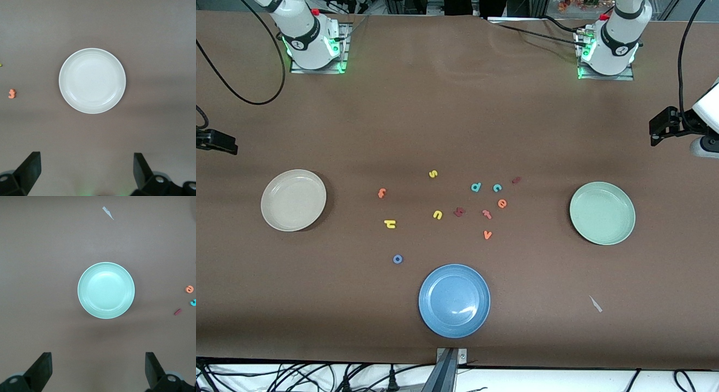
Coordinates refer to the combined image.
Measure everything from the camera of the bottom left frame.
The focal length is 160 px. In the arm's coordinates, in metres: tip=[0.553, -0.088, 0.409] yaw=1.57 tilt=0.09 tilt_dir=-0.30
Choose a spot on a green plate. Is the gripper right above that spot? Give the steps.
Green plate: pixel (106, 290)
Where the gripper would land: (109, 293)
Error right in the image ≈ -0.008 m
Error up in the image ≈ 0.011 m
Image right, in the arm's axes = (cos(yaw), sin(yaw)) = (cos(1.57), sin(1.57)) = (0.001, 1.000)
Image up, in the arm's axes = (-sin(yaw), cos(yaw)) = (-1.000, 0.001)
Move = error right · image right + error up · image up = -0.008 · (0.001, 1.000) + 0.011 · (-1.000, 0.001) = (-0.011, -0.008) m
Goal = tip + move = (0.553, -0.088) + (-0.011, -0.008) = (0.542, -0.096) m
Distance to move = √((-0.011)² + (-0.008)²) = 0.014 m
Lined up (within 0.02 m)? 0.014 < 0.02, so yes
